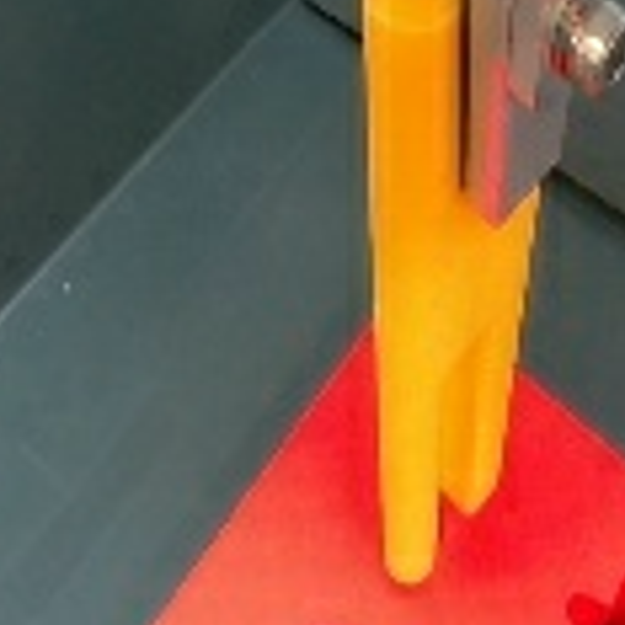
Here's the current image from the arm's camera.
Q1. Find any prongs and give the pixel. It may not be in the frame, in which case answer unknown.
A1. 424,531

